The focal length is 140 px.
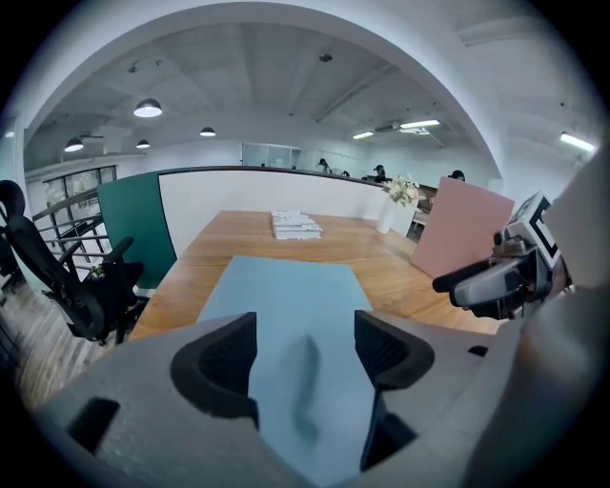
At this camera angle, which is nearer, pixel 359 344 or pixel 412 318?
pixel 359 344

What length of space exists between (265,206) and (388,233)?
699mm

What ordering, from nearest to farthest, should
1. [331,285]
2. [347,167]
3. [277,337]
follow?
[277,337]
[331,285]
[347,167]

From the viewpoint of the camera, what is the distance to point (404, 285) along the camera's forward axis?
342 mm

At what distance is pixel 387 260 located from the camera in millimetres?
454

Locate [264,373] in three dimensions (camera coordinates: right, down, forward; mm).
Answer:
(-36, 119, 100)

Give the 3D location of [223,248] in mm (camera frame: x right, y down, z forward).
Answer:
(-243, 20, 400)

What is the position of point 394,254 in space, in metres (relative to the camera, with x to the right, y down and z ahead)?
(0.353, 0.049, 0.509)

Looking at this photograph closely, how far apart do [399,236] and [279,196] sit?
69.8 cm

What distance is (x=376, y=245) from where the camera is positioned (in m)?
0.56

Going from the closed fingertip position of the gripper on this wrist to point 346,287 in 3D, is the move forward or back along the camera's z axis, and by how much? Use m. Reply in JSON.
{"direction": "forward", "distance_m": 0.088}

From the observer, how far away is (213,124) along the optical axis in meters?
3.80

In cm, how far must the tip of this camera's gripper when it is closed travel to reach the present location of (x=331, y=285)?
10.1

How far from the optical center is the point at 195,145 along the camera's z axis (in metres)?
4.04

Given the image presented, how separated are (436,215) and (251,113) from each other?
632.6 cm

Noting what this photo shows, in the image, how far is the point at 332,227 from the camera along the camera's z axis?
678 millimetres

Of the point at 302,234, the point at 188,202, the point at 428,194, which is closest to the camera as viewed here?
the point at 302,234

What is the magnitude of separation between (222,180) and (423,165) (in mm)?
5447

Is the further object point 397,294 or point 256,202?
point 256,202

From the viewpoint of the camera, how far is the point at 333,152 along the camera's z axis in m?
5.49

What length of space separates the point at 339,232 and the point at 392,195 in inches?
12.93

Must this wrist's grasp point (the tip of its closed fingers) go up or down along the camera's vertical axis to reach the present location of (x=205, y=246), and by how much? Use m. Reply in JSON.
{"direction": "up", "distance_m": 0.039}

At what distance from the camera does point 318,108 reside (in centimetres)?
388.4

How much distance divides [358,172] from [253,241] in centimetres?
707.3

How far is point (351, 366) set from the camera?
0.11m

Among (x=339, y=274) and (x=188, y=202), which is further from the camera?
(x=188, y=202)

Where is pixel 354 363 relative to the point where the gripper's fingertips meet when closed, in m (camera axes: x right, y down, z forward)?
(0.040, 0.063, -0.001)
